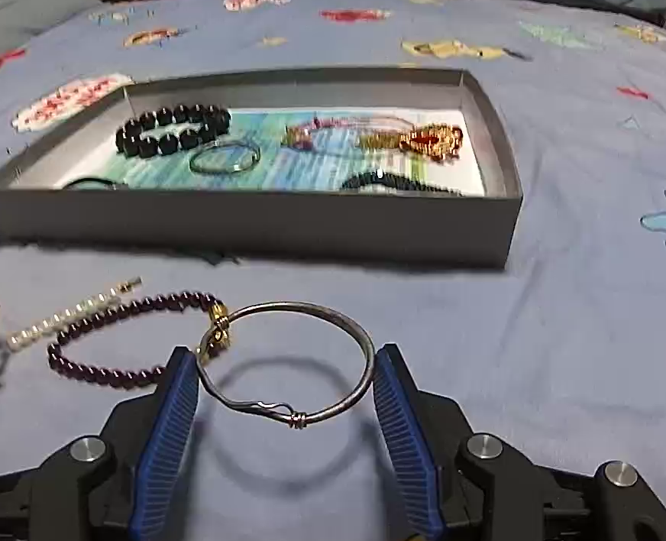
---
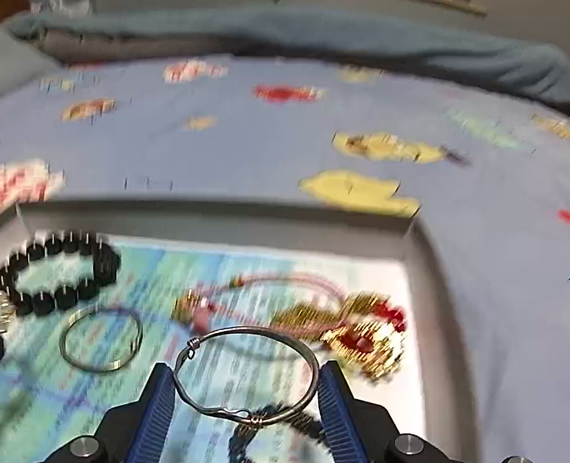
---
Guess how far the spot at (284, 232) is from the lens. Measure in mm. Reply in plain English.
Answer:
237 mm or so.
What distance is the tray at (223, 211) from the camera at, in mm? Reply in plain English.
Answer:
Approximately 237 mm.
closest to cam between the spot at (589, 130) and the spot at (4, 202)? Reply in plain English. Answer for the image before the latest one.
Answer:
The spot at (4, 202) sits closer.
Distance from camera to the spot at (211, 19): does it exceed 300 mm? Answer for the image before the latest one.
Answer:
yep
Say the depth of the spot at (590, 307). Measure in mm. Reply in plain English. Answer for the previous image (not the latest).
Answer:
The depth is 175 mm.
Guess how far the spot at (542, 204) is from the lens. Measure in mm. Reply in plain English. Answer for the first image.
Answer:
It's roughly 235 mm from the lens.
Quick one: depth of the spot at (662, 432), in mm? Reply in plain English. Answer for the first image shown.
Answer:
That's 125 mm.
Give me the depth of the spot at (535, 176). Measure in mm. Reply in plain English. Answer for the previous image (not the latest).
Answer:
Looks like 259 mm.
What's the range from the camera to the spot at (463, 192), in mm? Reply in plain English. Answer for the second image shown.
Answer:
Close to 339 mm.
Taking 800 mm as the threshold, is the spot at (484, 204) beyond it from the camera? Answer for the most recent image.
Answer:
nope
